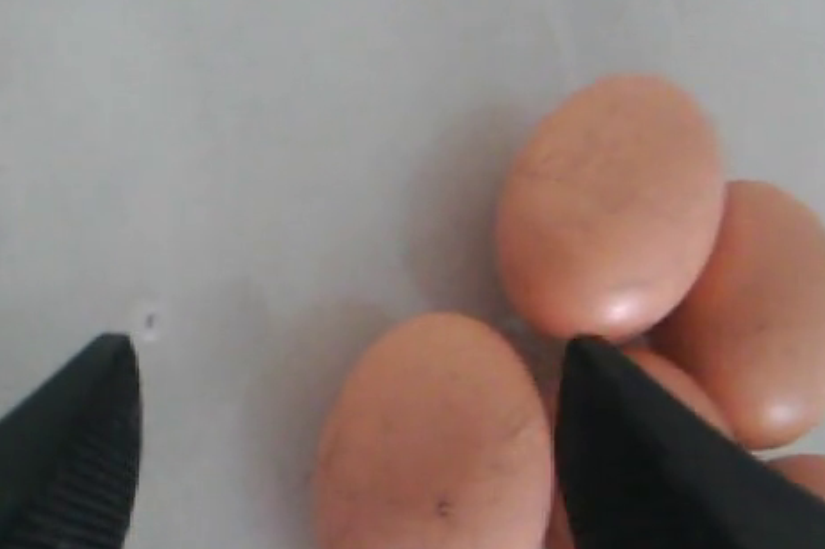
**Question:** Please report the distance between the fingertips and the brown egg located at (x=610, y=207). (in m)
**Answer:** 0.068 m.

